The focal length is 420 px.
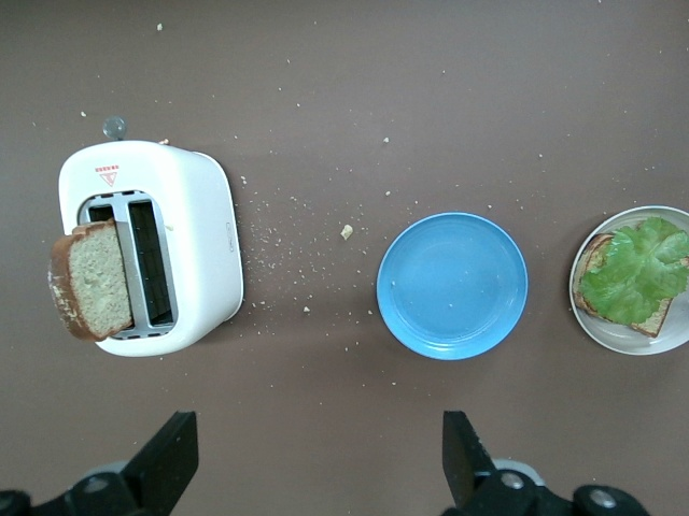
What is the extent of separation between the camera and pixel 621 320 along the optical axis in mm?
533

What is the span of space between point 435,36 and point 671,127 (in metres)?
0.326

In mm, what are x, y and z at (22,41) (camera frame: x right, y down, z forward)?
(-430, -292, 548)

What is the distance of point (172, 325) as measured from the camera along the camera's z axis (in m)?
0.426

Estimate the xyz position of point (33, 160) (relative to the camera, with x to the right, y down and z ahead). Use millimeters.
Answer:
(-433, -141, 569)

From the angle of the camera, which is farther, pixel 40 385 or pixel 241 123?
pixel 40 385

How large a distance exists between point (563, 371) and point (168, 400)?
0.568 metres

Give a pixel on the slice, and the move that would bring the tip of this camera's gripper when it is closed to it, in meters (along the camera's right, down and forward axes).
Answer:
(95, 282), offset (-0.222, -0.044, 0.216)

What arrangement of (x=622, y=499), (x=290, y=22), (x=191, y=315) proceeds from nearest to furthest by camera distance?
(x=622, y=499) → (x=191, y=315) → (x=290, y=22)

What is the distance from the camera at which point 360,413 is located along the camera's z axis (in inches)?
23.61

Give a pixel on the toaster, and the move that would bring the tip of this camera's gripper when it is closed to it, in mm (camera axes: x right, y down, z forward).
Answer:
[193, 231], offset (-148, -94, 260)

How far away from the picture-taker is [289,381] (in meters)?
0.597

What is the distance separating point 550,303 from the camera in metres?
0.569

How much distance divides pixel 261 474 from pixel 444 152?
0.533 metres

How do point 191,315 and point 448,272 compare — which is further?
point 448,272

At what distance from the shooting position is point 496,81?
53.3cm

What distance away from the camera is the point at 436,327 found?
0.572 meters

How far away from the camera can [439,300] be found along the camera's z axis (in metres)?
0.567

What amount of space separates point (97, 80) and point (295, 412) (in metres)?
0.531
